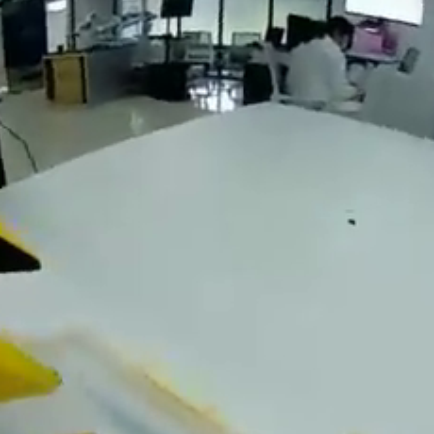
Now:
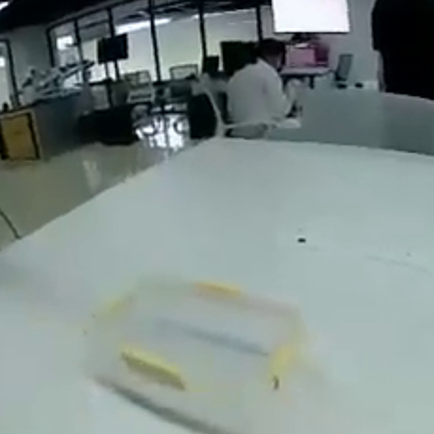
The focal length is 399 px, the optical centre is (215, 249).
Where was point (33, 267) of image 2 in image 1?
[46, 202]
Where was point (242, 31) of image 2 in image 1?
[311, 8]
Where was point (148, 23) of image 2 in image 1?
out of view
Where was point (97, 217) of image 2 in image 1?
[126, 161]
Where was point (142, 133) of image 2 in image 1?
[195, 93]
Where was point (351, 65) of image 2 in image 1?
[418, 60]
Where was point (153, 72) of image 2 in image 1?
[215, 35]
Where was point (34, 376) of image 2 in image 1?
[10, 326]
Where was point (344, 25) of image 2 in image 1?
[417, 17]
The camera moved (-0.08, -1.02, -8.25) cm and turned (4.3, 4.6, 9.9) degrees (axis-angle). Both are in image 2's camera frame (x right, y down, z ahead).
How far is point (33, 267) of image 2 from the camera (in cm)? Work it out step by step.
Same point in image 1: (46, 202)
Lens distortion: too large to triangulate
Depth ≈ 61.3 cm
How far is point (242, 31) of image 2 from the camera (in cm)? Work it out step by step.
Same point in image 1: (311, 8)
Lens distortion: too large to triangulate
Depth ≈ 502.1 cm
